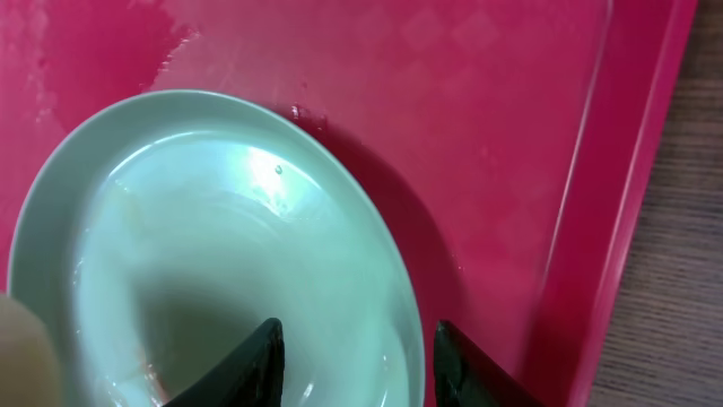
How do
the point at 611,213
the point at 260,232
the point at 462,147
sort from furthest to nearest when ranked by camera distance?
the point at 260,232 > the point at 462,147 > the point at 611,213

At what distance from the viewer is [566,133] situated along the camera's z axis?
0.376 feet

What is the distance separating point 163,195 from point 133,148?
0.023 metres

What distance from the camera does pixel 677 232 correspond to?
0.111m

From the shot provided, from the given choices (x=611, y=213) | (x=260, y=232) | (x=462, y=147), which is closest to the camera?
(x=611, y=213)

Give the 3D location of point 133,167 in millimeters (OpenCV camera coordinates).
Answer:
(-98, -15, 158)

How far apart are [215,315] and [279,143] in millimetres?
79

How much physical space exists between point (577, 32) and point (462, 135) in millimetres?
45

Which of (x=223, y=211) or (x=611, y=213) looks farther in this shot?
(x=223, y=211)

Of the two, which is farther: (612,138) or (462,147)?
(462,147)

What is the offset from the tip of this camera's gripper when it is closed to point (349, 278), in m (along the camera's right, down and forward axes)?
(-0.003, -0.007, 0.039)

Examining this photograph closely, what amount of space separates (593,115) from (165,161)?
0.520 ft

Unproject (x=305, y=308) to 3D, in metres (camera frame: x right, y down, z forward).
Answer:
(-0.020, 0.040, 0.141)

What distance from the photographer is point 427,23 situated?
0.124 metres

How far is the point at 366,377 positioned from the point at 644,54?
0.436 feet

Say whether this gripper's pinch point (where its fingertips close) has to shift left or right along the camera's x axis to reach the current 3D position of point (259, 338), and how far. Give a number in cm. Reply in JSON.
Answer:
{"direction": "left", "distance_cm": 2.1}

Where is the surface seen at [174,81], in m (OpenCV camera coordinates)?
(-0.078, -0.051, 0.154)

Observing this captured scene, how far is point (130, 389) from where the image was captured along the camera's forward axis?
0.170 metres

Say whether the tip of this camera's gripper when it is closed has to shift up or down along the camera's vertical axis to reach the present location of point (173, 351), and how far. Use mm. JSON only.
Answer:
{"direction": "down", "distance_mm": 31}

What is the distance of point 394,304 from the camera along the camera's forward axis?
0.127 metres

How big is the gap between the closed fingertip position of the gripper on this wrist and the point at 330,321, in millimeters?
45

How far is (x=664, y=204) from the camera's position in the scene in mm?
111

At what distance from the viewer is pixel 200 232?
15.2 cm

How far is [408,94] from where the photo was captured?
0.419ft

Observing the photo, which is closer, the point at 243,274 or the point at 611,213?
the point at 611,213

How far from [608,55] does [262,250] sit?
0.134 meters

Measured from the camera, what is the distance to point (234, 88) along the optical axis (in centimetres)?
14.7
